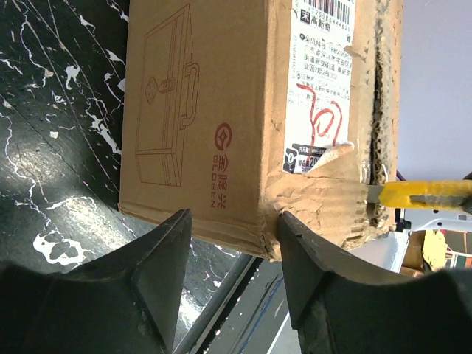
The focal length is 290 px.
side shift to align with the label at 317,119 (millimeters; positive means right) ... 47
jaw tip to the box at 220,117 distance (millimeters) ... 56
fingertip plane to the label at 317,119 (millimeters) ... 49
